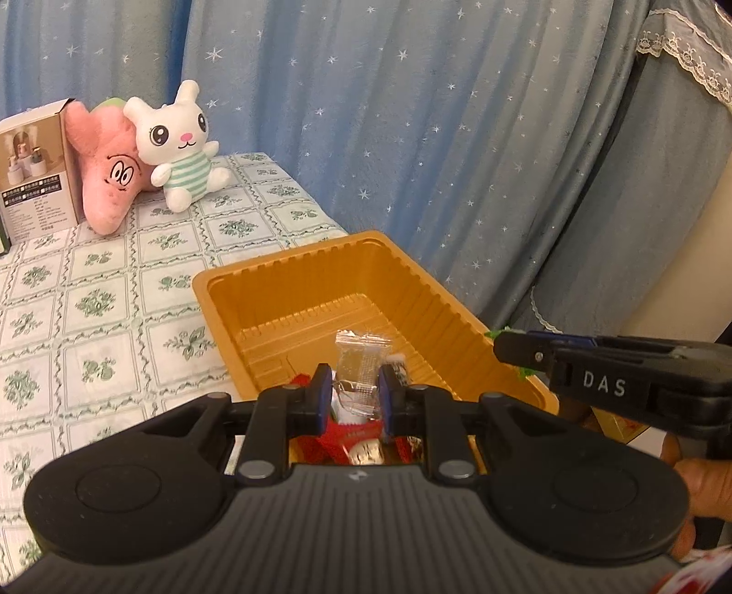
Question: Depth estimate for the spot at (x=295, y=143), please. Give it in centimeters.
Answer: Somewhere near 74.7 cm.

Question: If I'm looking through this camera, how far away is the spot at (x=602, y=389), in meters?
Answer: Somewhere near 0.101 m.

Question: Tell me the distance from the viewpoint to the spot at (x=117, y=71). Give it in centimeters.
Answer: I'd say 42.1 cm.

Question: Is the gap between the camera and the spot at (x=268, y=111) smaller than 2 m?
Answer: yes

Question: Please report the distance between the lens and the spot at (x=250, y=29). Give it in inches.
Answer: 18.9 in, roughly.

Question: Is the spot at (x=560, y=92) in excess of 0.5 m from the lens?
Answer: yes

